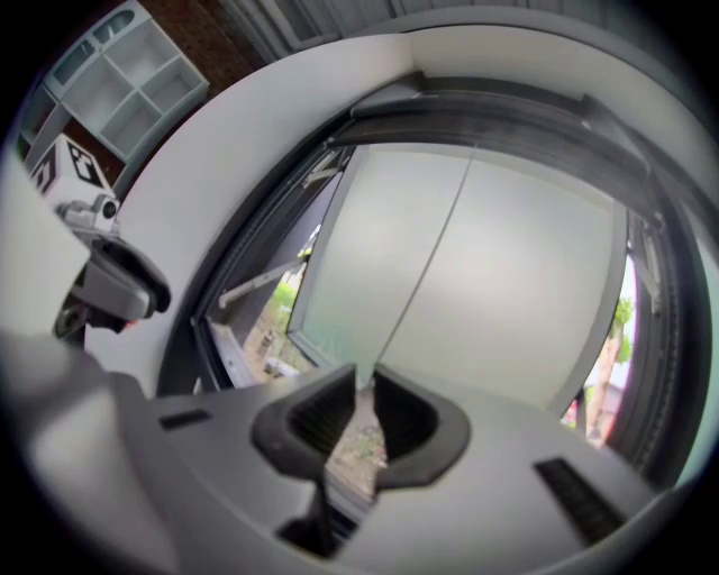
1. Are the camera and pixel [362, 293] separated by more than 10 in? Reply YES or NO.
YES
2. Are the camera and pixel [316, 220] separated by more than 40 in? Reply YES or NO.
NO
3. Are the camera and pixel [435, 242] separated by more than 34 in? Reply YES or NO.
NO
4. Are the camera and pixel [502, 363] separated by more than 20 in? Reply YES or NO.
NO
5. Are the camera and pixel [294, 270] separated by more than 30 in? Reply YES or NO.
NO
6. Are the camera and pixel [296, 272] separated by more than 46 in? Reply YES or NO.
NO
